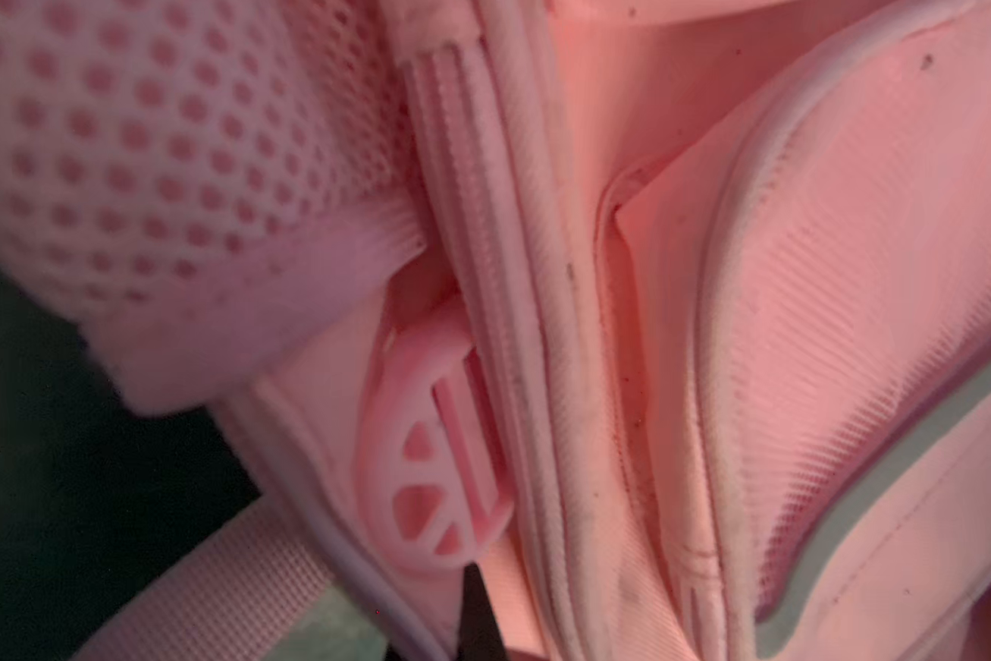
Tell me the horizontal and vertical moves to align the end effector with the half-round pink plastic buckle at (434, 467). Report lengths in cm. Left by 0 cm and up by 2 cm.
